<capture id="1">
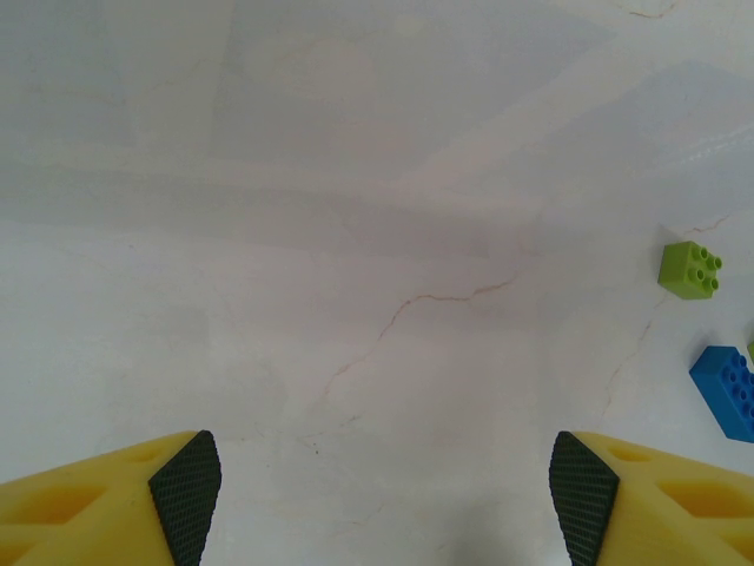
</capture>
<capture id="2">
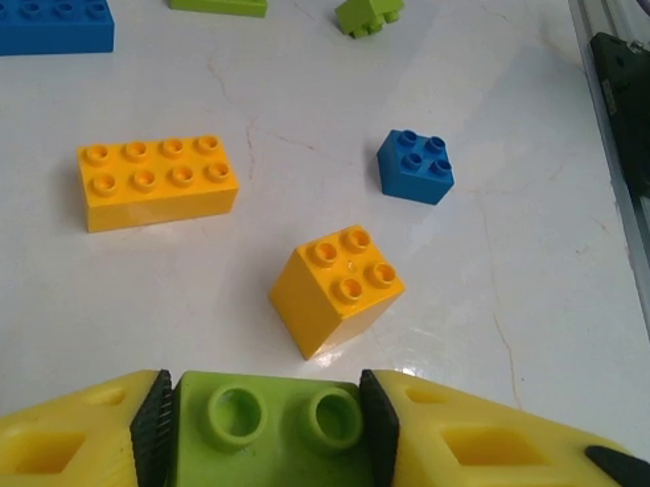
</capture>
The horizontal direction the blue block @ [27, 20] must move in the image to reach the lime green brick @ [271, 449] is right.
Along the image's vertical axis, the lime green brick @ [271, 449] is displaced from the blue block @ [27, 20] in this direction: down.
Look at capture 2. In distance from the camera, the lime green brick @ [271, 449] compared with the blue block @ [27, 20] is closer.
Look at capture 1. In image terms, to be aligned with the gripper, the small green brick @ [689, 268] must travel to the left.
